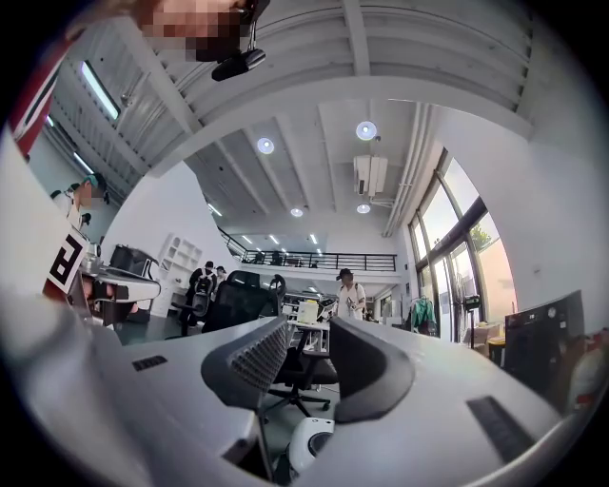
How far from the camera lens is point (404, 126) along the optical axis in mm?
3074

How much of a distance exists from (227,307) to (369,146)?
19.040 feet

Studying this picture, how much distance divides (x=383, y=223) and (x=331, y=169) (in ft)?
12.029

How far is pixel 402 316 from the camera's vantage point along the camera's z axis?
4.174 m

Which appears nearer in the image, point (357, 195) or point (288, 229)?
point (357, 195)

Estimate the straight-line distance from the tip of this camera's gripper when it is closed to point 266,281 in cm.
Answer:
765.7

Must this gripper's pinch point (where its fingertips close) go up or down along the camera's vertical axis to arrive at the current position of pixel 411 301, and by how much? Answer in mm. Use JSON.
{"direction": "down", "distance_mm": 1774}

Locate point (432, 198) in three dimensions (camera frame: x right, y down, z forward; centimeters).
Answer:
(379.2, -145.2, 343.5)

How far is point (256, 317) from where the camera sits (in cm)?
114.8

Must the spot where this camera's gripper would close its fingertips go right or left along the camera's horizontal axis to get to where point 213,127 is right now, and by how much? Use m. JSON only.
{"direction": "left", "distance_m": 1.024}

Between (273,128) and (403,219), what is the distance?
6.076m

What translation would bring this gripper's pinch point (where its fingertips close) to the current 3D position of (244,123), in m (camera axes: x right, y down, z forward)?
(-0.636, -1.300, 1.016)

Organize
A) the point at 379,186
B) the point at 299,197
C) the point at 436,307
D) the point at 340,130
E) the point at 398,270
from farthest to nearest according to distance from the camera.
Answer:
the point at 299,197 > the point at 398,270 > the point at 379,186 > the point at 340,130 > the point at 436,307

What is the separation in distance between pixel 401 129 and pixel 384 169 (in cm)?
140.0

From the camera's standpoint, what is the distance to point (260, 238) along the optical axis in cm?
834.2

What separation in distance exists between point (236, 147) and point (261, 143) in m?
2.260

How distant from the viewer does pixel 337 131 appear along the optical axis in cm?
402.3

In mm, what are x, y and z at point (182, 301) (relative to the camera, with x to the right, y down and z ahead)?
(-3056, 1344, 2721)

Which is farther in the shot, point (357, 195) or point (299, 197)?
point (299, 197)

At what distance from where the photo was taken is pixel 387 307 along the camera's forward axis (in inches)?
217.59

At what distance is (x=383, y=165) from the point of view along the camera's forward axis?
3987 millimetres

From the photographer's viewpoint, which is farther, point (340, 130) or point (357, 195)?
point (357, 195)

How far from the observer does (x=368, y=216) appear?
6.964 m

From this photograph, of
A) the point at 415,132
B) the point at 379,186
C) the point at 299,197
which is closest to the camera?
the point at 415,132

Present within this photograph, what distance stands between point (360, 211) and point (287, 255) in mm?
4293

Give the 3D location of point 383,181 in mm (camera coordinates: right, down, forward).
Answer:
(2662, -2294, 4489)

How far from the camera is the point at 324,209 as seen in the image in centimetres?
770.2
